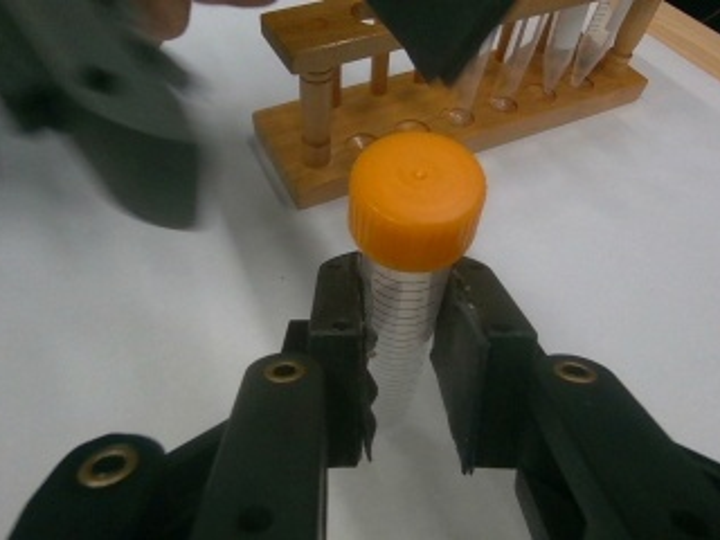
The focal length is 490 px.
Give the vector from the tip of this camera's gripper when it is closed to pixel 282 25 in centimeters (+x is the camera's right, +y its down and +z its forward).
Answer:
(-3.8, -10.4, 8.2)

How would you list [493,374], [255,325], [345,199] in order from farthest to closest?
[345,199], [255,325], [493,374]

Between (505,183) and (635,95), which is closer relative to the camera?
(505,183)

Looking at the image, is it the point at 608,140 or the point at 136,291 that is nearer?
the point at 136,291

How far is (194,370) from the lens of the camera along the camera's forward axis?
0.198 meters

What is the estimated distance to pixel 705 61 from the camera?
1.287ft

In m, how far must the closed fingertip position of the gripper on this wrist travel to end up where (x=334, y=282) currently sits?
0.024

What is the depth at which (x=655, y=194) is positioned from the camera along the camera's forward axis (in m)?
0.270

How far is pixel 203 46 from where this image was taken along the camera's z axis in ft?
1.104

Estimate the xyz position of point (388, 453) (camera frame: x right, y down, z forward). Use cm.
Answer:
(1.0, 6.8, 18.2)

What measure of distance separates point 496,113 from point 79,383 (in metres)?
0.250

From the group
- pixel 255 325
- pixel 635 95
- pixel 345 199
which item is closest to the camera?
pixel 255 325

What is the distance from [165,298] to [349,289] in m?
0.155

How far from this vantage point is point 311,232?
24.3cm

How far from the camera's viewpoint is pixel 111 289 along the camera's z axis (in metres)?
0.219

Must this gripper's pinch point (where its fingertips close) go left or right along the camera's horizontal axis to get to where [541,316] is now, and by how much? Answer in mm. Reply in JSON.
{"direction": "right", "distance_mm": 74}

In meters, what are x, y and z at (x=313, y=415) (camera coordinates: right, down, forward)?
(-0.006, 0.018, 0.060)

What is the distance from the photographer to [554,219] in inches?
10.08

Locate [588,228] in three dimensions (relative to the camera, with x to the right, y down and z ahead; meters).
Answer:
(0.117, -0.021, 0.253)

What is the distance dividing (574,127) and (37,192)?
30.9 centimetres

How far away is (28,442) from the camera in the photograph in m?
0.178

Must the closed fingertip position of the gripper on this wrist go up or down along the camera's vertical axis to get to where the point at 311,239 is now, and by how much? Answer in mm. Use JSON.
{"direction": "up", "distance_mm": 21}

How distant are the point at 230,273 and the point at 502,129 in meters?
0.172

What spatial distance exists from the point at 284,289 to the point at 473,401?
0.155 m

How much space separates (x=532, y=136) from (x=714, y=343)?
0.148 meters

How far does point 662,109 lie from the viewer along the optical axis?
1.043 feet

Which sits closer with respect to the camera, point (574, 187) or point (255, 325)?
point (255, 325)
